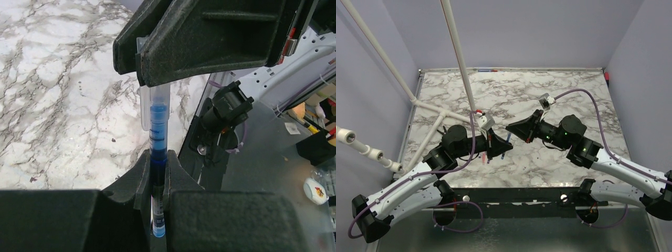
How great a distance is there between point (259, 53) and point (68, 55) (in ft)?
1.577

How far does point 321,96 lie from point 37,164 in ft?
3.565

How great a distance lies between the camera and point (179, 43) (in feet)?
0.261

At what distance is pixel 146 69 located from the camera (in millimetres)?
74

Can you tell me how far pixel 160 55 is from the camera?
7.5cm

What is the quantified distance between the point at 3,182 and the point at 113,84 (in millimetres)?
291

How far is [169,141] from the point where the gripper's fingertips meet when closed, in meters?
0.337

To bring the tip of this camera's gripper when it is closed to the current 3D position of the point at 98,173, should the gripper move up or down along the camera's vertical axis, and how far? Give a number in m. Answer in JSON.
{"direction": "down", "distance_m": 0.063}

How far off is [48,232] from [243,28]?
4.62 inches

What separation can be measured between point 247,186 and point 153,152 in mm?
478

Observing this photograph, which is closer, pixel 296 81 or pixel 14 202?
pixel 14 202

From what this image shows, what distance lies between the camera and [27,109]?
0.376m

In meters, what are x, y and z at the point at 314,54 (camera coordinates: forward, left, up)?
(0.388, -0.275, 0.141)

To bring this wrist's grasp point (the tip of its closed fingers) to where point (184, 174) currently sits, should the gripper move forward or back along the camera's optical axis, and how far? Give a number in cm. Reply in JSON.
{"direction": "back", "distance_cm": 5.1}

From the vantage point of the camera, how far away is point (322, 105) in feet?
3.893

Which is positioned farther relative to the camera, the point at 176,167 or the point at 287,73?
the point at 287,73

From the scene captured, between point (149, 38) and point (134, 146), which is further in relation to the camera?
point (134, 146)

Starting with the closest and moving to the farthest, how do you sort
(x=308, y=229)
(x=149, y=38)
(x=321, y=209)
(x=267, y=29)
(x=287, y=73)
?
(x=149, y=38)
(x=267, y=29)
(x=287, y=73)
(x=308, y=229)
(x=321, y=209)

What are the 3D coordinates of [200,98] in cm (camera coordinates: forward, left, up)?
(61.6, -9.1, 8.8)

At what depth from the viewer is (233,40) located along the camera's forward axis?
105 mm

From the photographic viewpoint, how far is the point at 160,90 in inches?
3.90

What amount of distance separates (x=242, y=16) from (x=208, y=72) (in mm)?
30

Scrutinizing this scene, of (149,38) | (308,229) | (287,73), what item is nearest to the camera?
(149,38)

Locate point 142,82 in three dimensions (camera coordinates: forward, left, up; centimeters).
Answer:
(7.8, 1.0, 1.8)

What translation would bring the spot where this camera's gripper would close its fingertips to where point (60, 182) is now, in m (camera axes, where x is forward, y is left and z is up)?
(0.191, 0.175, -0.071)

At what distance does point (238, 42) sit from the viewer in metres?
0.109

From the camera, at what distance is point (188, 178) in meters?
0.092
